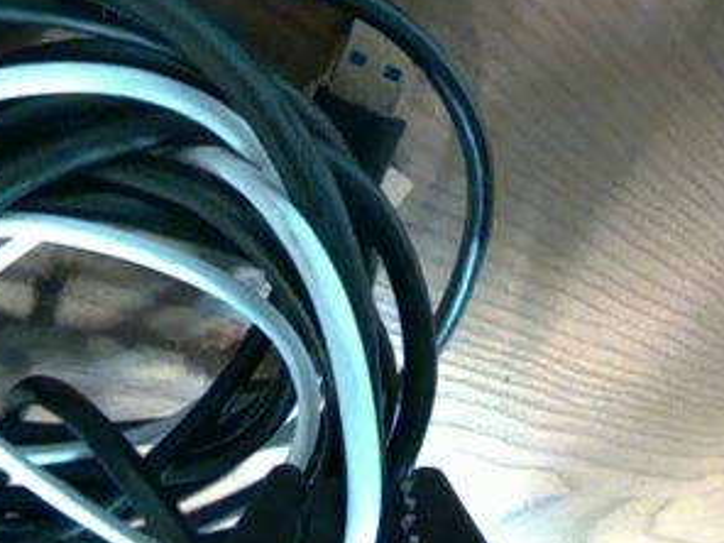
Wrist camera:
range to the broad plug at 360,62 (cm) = 13
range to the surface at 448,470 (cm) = 27
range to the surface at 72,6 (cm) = 8
